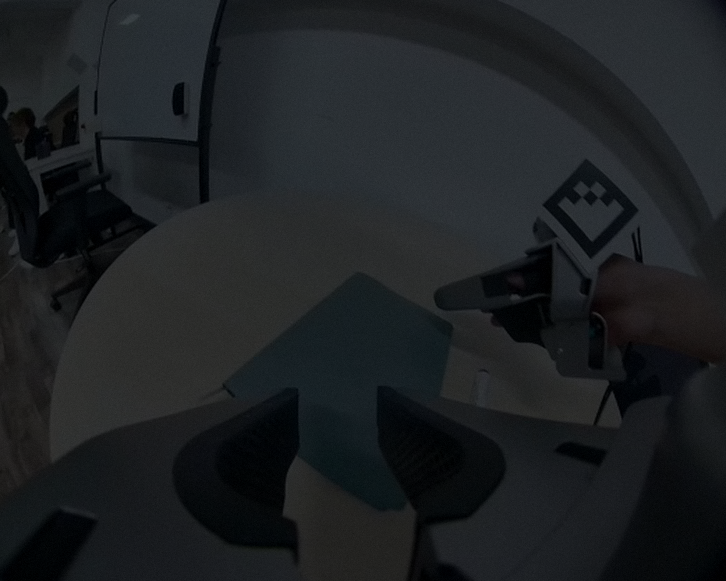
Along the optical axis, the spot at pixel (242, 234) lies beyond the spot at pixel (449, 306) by 10 centimeters.
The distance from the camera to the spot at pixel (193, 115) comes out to 44 centimeters.
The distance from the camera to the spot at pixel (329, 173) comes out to 77 centimeters.
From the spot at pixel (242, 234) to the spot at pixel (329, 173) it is 60 centimeters.
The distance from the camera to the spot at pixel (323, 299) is 25 centimeters.
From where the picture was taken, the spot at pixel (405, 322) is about 26 centimeters away.
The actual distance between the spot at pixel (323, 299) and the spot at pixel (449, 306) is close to 14 centimeters.
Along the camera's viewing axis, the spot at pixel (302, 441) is 13 centimeters out.
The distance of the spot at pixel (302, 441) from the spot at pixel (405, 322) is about 17 centimeters.
